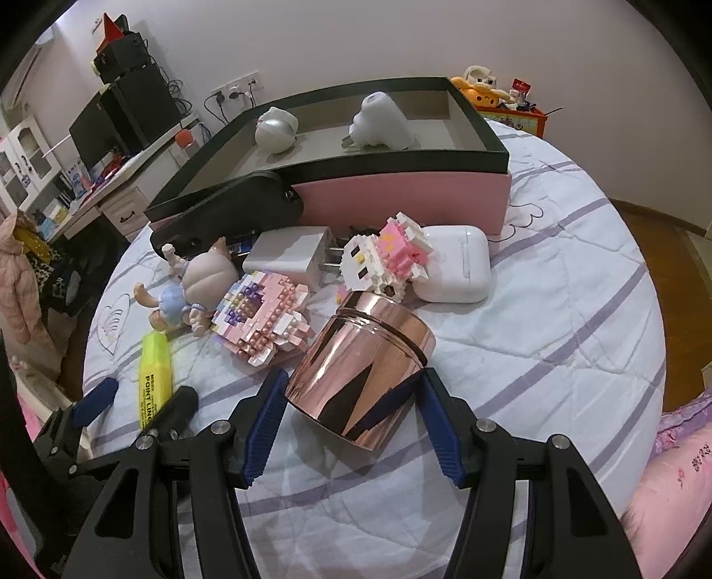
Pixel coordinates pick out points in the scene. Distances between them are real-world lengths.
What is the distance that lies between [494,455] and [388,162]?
14.0 centimetres

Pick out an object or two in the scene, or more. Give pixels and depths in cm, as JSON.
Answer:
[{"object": "white earbud case", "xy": [458, 262], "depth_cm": 12.8}, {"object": "doll", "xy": [187, 285], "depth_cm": 15.1}, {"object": "black case", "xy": [227, 214], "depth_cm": 15.6}, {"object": "white charger", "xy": [289, 255], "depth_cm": 15.7}, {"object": "rose-gold metal can", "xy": [362, 364], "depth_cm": 9.7}]

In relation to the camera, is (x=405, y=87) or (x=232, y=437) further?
(x=405, y=87)

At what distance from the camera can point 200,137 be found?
97.0 cm

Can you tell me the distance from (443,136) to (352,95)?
0.435 ft

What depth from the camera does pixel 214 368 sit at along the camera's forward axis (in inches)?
5.75

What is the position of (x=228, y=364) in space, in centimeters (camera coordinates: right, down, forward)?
(-7.0, 3.4, 14.5)

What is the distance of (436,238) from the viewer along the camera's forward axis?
135mm

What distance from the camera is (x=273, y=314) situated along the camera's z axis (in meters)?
0.132

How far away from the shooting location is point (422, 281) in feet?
0.415

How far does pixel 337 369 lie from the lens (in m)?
0.097

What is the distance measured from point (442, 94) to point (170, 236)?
1.081 ft

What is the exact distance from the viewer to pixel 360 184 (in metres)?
0.145

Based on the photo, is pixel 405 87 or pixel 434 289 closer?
pixel 434 289

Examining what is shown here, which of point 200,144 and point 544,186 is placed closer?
point 544,186

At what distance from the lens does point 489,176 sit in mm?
124

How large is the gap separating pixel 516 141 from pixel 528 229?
0.501 feet

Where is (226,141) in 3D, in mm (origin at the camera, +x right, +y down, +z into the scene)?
(-155, -205, 273)
